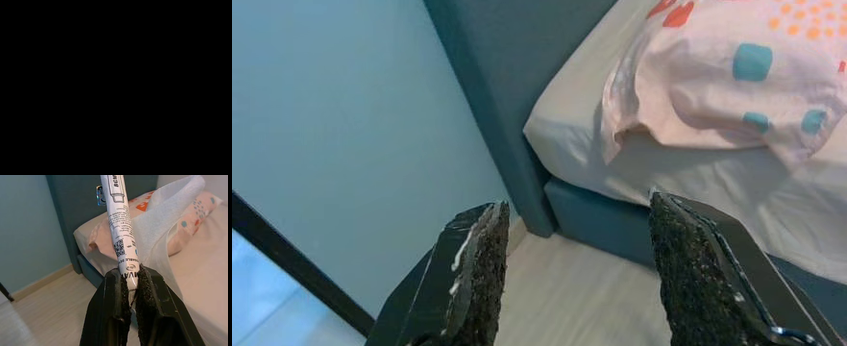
Query: Going by depth from the camera, is the spot at pixel [47, 212] the nearer one relative to the crumpled white tissue at [162, 221]?
Result: nope
Query: Find the depth of the spot at pixel [96, 244]. I need it in cm. A rough figure will do.
Result: 62
Query: farther from camera: the spot at pixel [45, 332] than the white printed tube at [118, 221]?
Result: yep
Query: Is the spot at pixel [110, 286] nearer to the point the photo was taken from than the spot at pixel [44, 300]?
Result: yep
Query: Distance of the crumpled white tissue at [162, 221] relative to the spot at pixel [44, 300] in cm? A rough figure will do.
Result: 100
